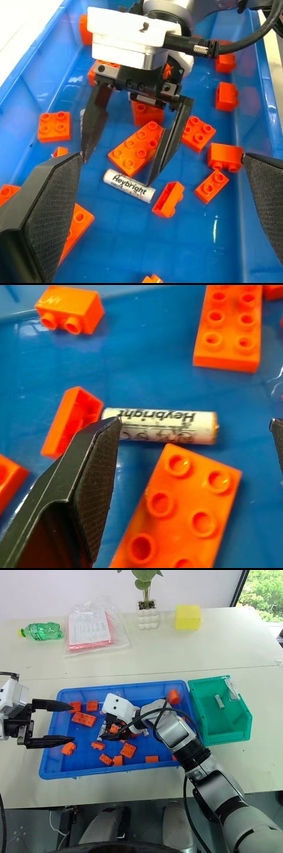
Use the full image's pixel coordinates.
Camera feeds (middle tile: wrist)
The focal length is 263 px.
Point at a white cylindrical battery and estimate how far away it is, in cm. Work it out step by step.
Location: (160, 425)
Edge pixels: (159, 441), (160, 409)
Span in the image = √((160 - 159)² + (441 - 409)²) = 32 px
Real span ≈ 1.4 cm
Distance from the camera = focal length × real span / span in the image = 263 × 1.4 / 32 = 11.5 cm
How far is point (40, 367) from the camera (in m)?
0.147
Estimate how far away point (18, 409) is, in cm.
13.3
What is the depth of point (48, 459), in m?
0.117
